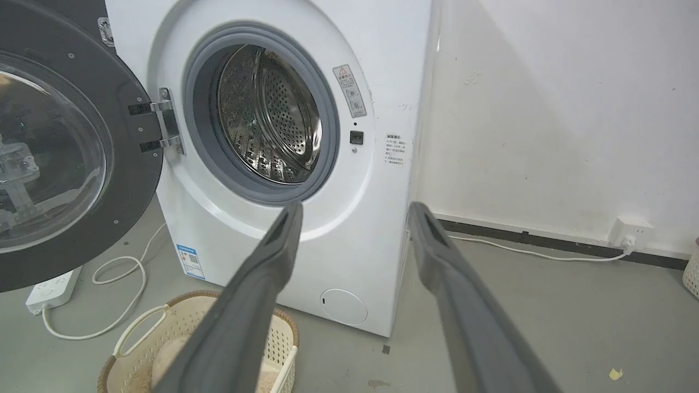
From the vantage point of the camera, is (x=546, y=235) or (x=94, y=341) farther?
(x=546, y=235)

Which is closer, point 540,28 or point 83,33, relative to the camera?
point 83,33

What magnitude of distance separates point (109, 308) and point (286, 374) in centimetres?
61.4

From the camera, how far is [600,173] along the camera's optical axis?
781 millimetres

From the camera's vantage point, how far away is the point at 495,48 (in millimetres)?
731

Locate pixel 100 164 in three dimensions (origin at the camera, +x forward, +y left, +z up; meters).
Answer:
(0.442, 0.422, 0.051)

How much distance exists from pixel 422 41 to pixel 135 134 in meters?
0.53

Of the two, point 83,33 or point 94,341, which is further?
point 94,341

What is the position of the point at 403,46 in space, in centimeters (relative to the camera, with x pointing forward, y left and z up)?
(34.7, -7.1, 19.4)

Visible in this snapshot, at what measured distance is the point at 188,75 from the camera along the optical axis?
1.634ft

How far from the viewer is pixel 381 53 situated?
0.36 metres

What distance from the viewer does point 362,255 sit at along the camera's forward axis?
51.9 cm

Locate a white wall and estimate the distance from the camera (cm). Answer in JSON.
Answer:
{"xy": [546, 109], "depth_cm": 75.6}

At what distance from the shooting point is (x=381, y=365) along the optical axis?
0.58 metres

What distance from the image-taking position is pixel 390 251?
1.617 ft

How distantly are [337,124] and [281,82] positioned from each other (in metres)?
0.40

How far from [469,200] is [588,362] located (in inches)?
20.61

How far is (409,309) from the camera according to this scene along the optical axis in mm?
709
